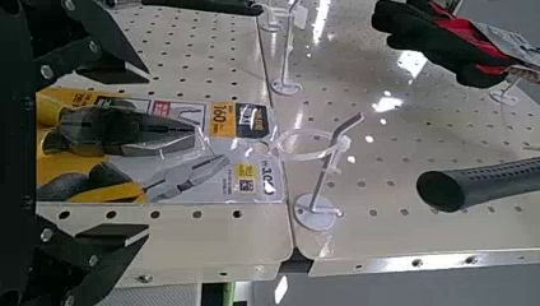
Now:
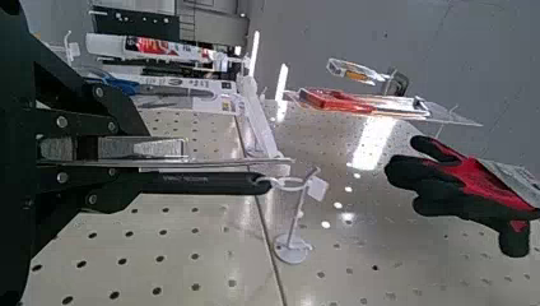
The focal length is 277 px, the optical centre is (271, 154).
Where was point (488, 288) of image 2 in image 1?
[448, 127]
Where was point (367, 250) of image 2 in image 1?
[350, 94]
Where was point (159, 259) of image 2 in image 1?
[182, 81]
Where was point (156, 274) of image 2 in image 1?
[179, 88]
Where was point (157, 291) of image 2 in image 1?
[180, 96]
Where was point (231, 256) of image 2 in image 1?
[236, 85]
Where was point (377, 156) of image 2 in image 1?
hidden
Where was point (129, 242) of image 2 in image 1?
[160, 70]
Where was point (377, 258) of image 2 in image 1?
[357, 99]
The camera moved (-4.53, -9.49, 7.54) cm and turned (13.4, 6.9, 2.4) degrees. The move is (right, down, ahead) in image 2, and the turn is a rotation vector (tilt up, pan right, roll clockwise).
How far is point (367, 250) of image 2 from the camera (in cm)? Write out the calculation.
Same point in image 1: (350, 94)
Lens distortion: small
Corrected for the turn = (350, 94) rotated by (-13.4, -6.9, -2.4) degrees = (312, 158)
Shift in y = 158 - 250 = -92 px
Pixels from centre = 158 - 154 = 4 px
Depth = (focal length * move down - pixels from centre * move ahead) / shift = (277 * (-9.49) - 4 * 7.54) / (-92) = (-2628.73 - 30.16) / (-92) = -2658.89 / (-92) = 28.9 cm
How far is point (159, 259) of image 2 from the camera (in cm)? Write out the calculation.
Same point in image 1: (182, 81)
Lens distortion: small
Corrected for the turn = (182, 81) rotated by (-13.4, -6.9, -2.4) degrees = (145, 150)
Shift in y = 150 - 259 = -109 px
Pixels from centre = 150 - 154 = -4 px
Depth = (focal length * move down - pixels from centre * move ahead) / shift = (277 * (-9.49) - (-4) * 7.54) / (-109) = (-2628.73 - (-30.16)) / (-109) = -2598.57 / (-109) = 23.8 cm
